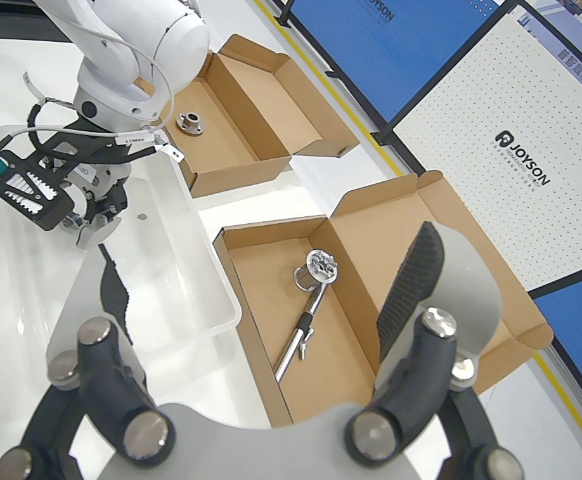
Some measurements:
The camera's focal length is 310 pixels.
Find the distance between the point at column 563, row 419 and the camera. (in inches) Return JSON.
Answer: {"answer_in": 67.8}
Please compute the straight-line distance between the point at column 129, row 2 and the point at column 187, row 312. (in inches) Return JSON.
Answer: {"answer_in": 13.3}
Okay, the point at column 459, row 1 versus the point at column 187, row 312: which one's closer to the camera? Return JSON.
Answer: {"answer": "point at column 187, row 312"}
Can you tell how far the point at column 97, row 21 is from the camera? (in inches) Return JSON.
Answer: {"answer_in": 8.0}
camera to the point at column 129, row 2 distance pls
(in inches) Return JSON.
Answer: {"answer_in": 8.1}
